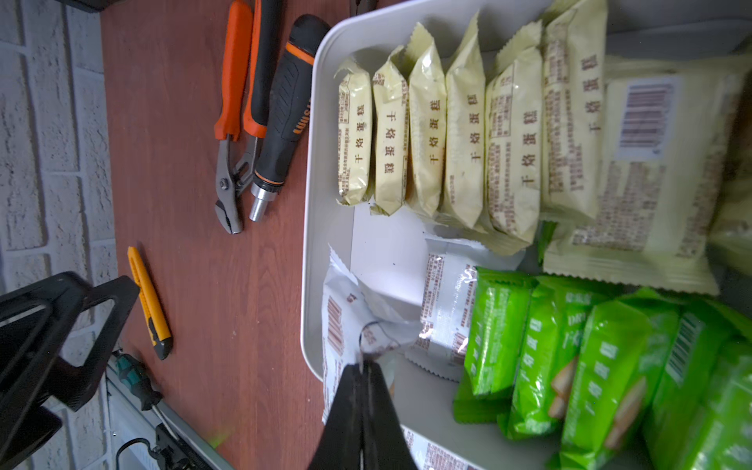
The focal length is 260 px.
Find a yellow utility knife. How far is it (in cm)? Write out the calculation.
Position in the image: (147, 300)
Edge pixels: (135, 247), (167, 356)
Span in the image = √((167 − 135)² + (356 − 247)²) = 114 px
Real span ≈ 15.8 cm
Depth = focal length × real span / span in the image = 260 × 15.8 / 114 = 36.0 cm
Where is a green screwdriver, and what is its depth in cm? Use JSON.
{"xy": [134, 375], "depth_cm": 41.2}
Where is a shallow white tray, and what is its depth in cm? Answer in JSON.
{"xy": [310, 228], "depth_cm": 16.1}
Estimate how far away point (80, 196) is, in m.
0.465
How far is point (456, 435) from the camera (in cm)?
13.3
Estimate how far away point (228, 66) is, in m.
0.236
